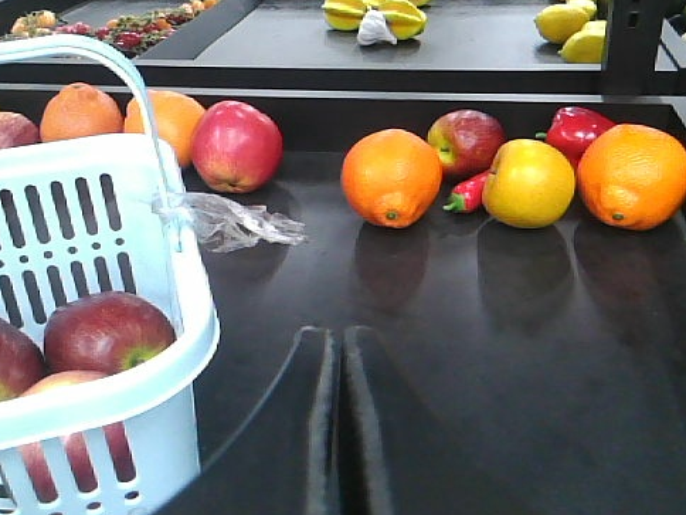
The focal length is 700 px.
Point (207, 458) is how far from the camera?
I'd estimate 45 cm.
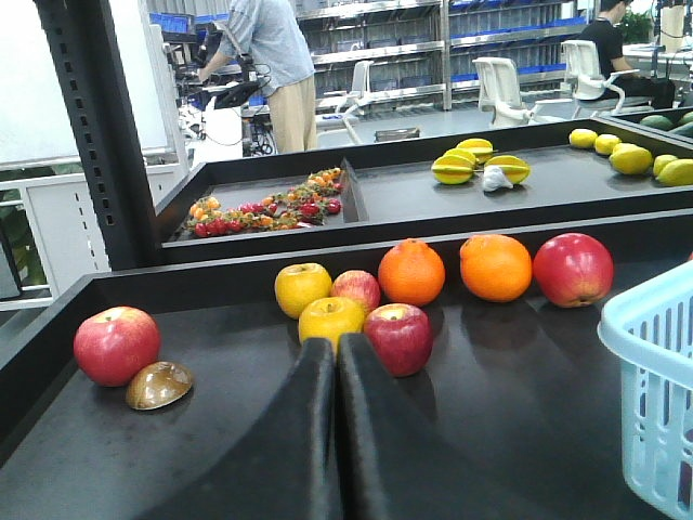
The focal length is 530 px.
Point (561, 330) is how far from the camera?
I'd estimate 67 cm.
